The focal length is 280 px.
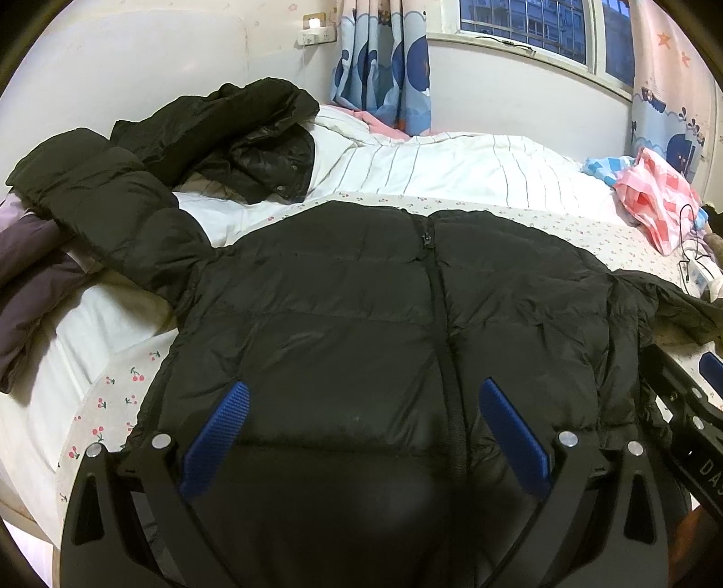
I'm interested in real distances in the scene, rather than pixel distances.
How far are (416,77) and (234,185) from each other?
25.93 inches

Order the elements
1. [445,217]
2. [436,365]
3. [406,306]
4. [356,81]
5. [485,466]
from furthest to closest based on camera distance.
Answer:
[356,81] > [445,217] > [406,306] > [436,365] > [485,466]

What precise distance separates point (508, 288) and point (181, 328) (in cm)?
33.0

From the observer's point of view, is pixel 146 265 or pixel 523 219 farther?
pixel 523 219

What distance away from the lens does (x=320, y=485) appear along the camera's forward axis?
11.9 cm

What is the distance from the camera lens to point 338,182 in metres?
0.628

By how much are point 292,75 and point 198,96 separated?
52.6cm

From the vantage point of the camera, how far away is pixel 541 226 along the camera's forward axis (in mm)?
475

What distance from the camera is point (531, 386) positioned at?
0.154m

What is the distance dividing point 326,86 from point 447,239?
93.2 centimetres

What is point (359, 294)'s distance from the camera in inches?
9.60

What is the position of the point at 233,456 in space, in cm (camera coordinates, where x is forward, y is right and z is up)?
(13.3, -7.5, -9.4)

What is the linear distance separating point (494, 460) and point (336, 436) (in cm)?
9.0

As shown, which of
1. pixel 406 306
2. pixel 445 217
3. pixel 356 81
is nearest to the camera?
pixel 406 306

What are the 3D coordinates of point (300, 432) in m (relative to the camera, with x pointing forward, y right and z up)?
(0.143, -0.035, -0.077)

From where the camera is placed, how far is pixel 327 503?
0.112m

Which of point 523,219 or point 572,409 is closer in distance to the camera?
point 572,409

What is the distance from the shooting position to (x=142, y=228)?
206 millimetres

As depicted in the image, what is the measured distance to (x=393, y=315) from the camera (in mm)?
223

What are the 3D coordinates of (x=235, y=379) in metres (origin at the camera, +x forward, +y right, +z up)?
(0.186, -0.093, -0.062)

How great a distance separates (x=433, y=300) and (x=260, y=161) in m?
0.489

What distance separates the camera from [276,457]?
132 mm

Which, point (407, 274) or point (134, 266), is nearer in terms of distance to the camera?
point (134, 266)
